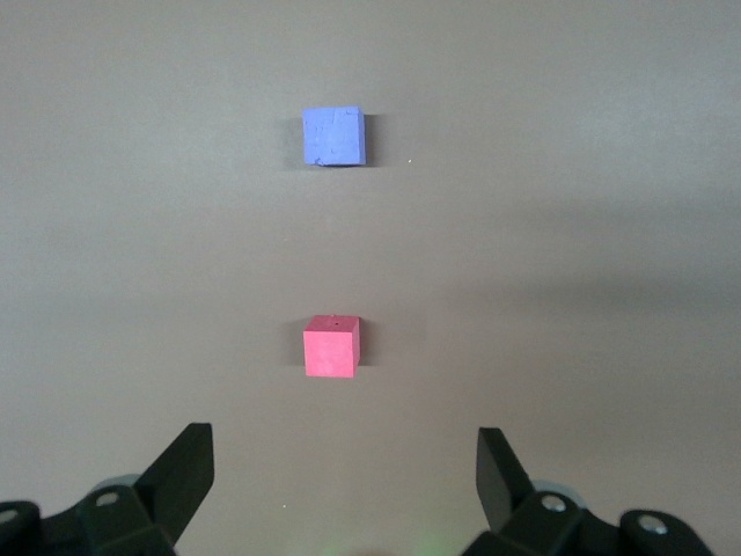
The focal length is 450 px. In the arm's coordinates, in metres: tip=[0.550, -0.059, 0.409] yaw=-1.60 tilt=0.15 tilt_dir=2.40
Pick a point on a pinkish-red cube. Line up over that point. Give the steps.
Pinkish-red cube: at (330, 335)
Where the gripper would land: (397, 267)
Gap right in the picture ~ -0.078 m
Gap up in the picture ~ -0.072 m
Picture right, in the arm's axes = (cos(yaw), sin(yaw)) = (cos(-1.60), sin(-1.60)) = (-0.029, -1.000)
Picture up, in the arm's axes = (-sin(yaw), cos(yaw)) = (1.000, -0.029)
Move = gap right * picture right + gap up * picture up = -0.078 * (-0.029, -1.000) + (-0.072) * (1.000, -0.029) = (-0.070, 0.080) m
Target = tip + move = (0.550, -0.059) + (-0.070, 0.080) = (0.480, 0.021) m
Length of the move = sqrt((-0.070)**2 + 0.080**2) = 0.106 m
Lined up to begin with (within 0.02 m)? 0.106 >= 0.02, so no
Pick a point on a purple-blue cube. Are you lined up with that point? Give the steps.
Purple-blue cube: at (332, 127)
Where the gripper would land: (397, 267)
Gap right in the picture ~ -0.065 m
Gap up in the picture ~ 0.162 m
Picture right, in the arm's axes = (cos(yaw), sin(yaw)) = (cos(-1.60), sin(-1.60)) = (-0.029, -1.000)
Picture up, in the arm's axes = (-sin(yaw), cos(yaw)) = (1.000, -0.029)
Move = gap right * picture right + gap up * picture up = -0.065 * (-0.029, -1.000) + 0.162 * (1.000, -0.029) = (0.164, 0.060) m
Target = tip + move = (0.550, -0.059) + (0.164, 0.060) = (0.714, 0.001) m
Length of the move = sqrt(0.164**2 + 0.060**2) = 0.175 m
Lined up (within 0.02 m)? 0.175 >= 0.02, so no
